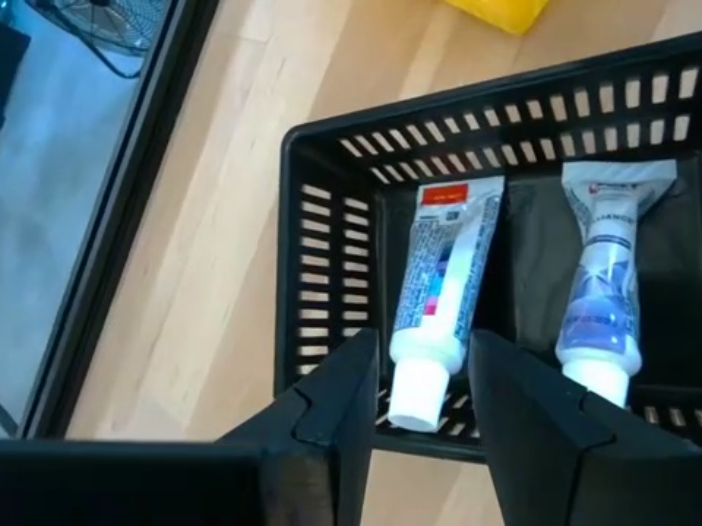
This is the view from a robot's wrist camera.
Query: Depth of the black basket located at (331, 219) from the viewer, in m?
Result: 0.193 metres
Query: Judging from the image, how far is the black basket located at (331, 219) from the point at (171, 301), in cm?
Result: 13.9 centimetres
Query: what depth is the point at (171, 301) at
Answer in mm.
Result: 284 millimetres
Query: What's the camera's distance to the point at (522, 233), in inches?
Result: 7.2 inches
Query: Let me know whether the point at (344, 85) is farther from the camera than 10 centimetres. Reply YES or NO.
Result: YES
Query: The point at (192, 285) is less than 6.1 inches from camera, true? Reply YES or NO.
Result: NO
